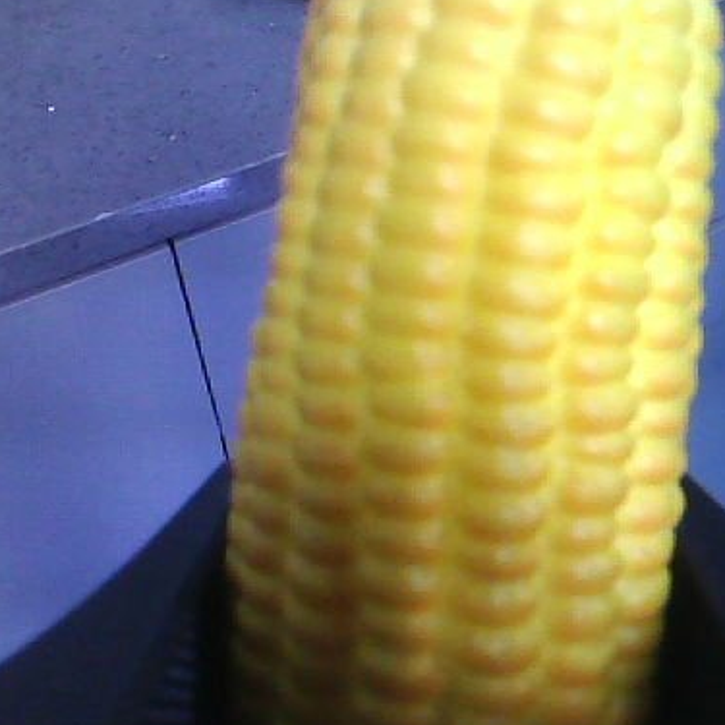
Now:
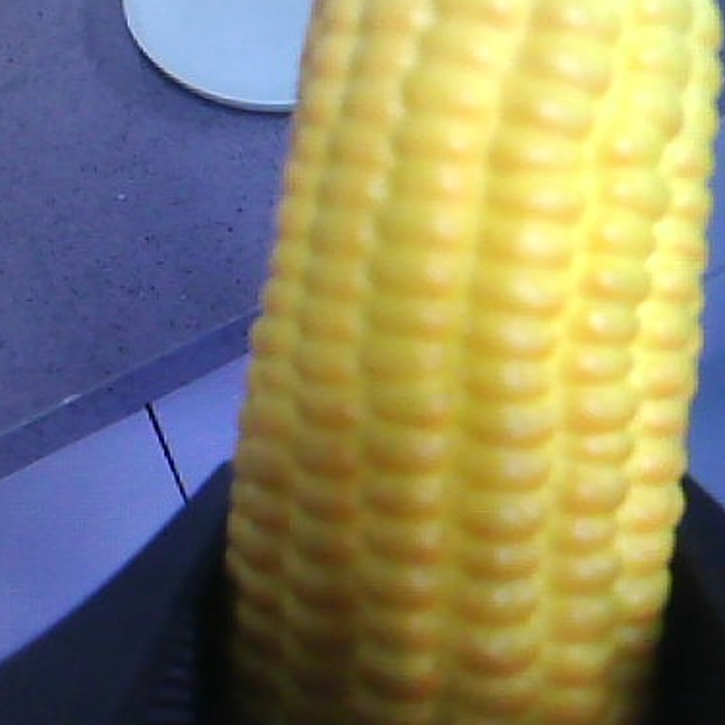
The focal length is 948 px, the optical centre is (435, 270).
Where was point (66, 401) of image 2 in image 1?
[100, 217]
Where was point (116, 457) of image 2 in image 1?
[142, 293]
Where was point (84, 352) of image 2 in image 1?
[118, 180]
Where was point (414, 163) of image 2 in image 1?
moved
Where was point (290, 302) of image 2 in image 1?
moved
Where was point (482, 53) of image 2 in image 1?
moved
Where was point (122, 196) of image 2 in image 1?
[163, 55]
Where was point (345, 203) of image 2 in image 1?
moved
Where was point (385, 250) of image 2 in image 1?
moved
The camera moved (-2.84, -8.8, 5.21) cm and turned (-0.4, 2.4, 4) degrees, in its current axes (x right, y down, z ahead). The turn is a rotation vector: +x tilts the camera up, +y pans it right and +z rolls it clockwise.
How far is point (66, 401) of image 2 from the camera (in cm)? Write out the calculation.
In image 1: (100, 217)
Lens distortion: small
With the camera's turn undone = (100, 217) rotated by (0.4, -2.4, -4) degrees = (51, 235)
Shift in y = 235 − 401 = -166 px
Pixels from centre = 235 − 270 = -35 px
Depth = (focal length × move down − pixels from centre × move ahead) / shift = (948 × (-8.8) − (-35) × 5.21) / (-166) = (-8342.4 − (-182.35)) / (-166) = -8160.05 / (-166) = 49.2 cm
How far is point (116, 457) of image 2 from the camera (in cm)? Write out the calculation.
In image 1: (142, 293)
Lens distortion: small
With the camera's turn undone = (142, 293) rotated by (0.4, -2.4, -4) degrees = (100, 309)
Shift in y = 309 − 457 = -148 px
Pixels from centre = 309 − 270 = 39 px
Depth = (focal length × move down − pixels from centre × move ahead) / shift = (948 × (-8.8) − 39 × 5.21) / (-148) = (-8342.4 − 203.19) / (-148) = -8545.59 / (-148) = 57.7 cm
